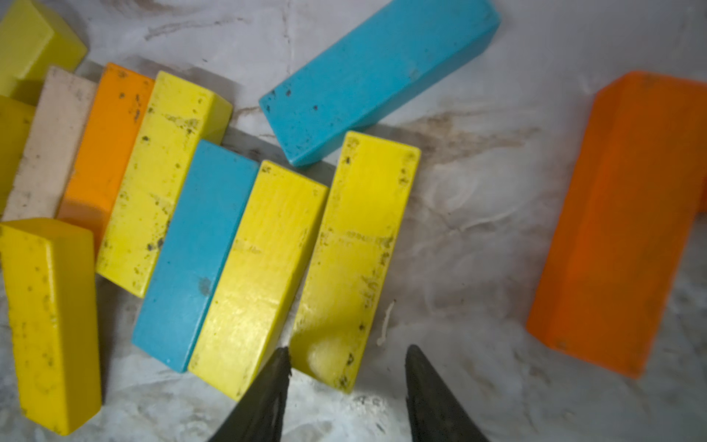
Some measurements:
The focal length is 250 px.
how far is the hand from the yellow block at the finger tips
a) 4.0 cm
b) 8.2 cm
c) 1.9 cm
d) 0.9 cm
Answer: a
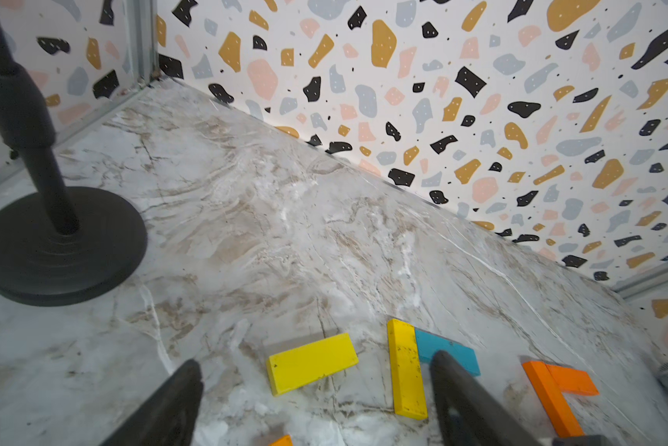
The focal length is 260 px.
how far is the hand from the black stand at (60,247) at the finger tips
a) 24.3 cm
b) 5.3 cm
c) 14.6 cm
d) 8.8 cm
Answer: a
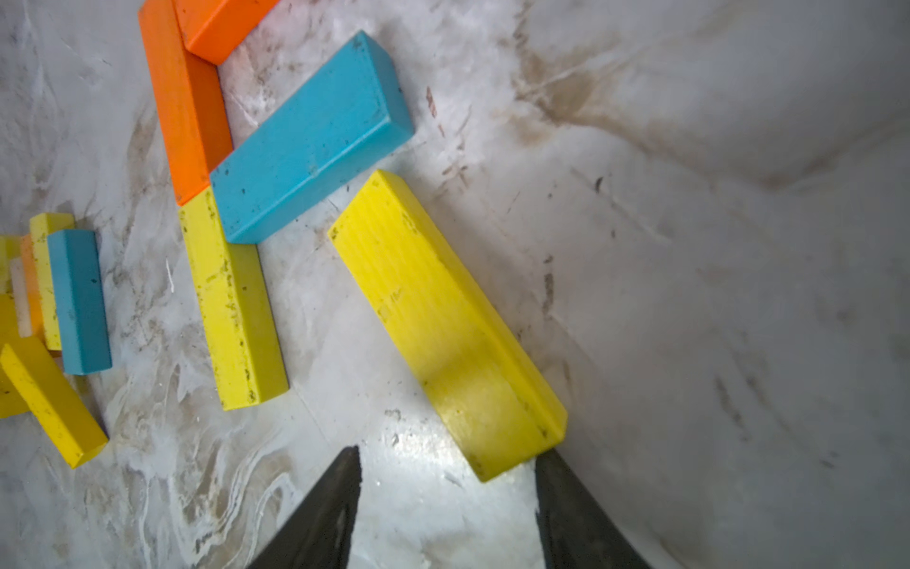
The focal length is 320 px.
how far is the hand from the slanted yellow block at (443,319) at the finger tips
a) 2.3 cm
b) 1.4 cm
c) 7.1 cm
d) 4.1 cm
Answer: d
